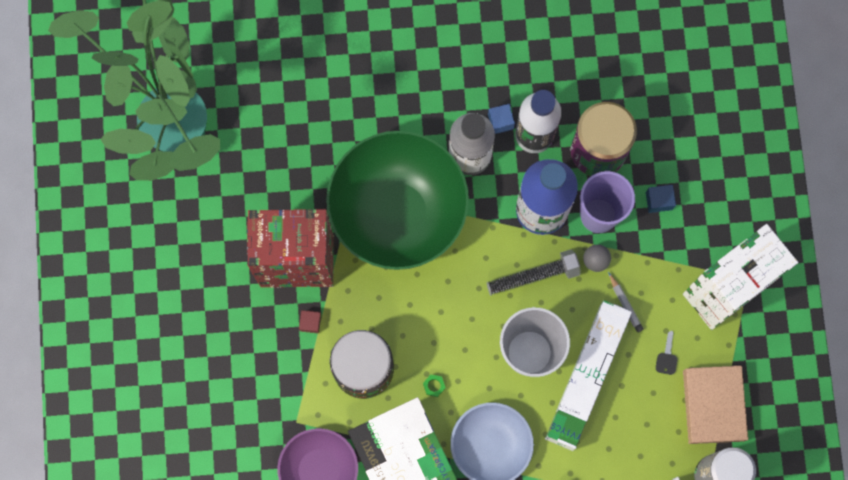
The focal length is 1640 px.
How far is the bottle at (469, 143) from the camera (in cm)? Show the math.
Actual size: about 5.3 cm
Endpoints: (450, 142), (492, 145)
Size in pixels = sqrt((492 - 450)^2 + (145 - 142)^2) = 42 px
Depth = focal length * actual size / size in pixels = 1640 * 5.3 / 42 = 207.0 cm
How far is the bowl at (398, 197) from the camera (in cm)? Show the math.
Actual size: about 17.8 cm
Endpoints: (348, 249), (446, 150)
Size in pixels = sqrt((446 - 348)^2 + (249 - 150)^2) = 139 px
Depth = focal length * actual size / size in pixels = 1640 * 17.8 / 139 = 210.0 cm
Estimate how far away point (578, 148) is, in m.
2.080
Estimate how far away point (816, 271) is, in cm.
212.7
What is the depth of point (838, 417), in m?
2.934
